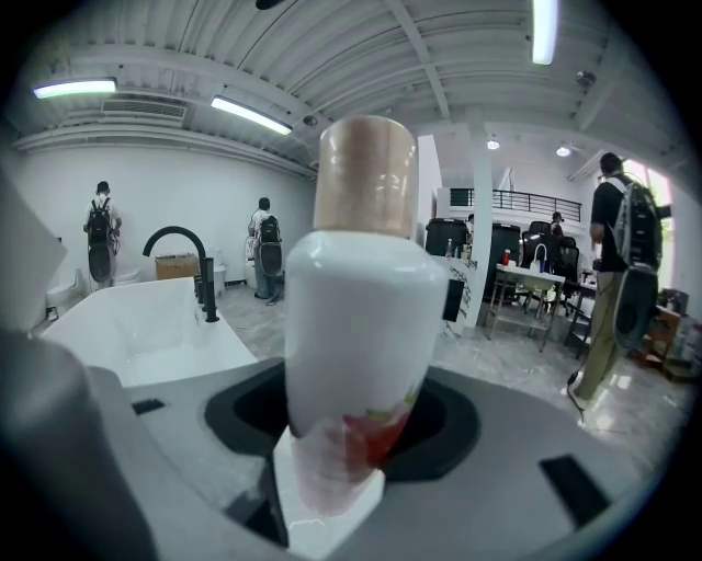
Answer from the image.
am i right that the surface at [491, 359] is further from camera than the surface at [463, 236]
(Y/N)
N

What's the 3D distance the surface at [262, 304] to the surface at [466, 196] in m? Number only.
8.31

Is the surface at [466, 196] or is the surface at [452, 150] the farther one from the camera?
surface at [466, 196]

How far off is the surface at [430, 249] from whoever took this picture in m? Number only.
2.12

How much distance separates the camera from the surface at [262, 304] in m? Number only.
2.08

